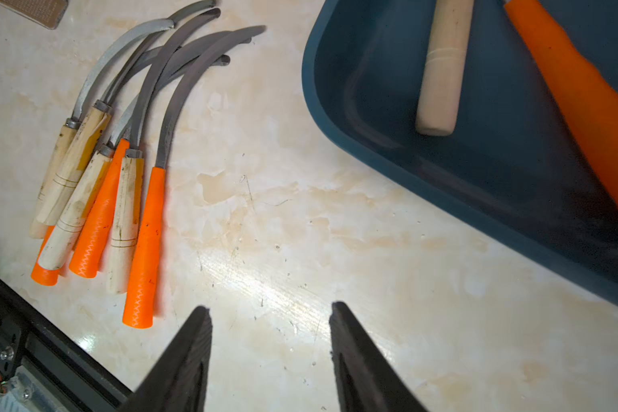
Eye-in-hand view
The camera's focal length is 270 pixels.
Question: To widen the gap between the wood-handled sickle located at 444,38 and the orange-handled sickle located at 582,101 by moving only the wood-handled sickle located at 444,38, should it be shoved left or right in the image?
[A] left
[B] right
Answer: A

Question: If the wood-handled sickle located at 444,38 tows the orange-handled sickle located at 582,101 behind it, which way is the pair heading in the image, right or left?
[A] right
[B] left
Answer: B

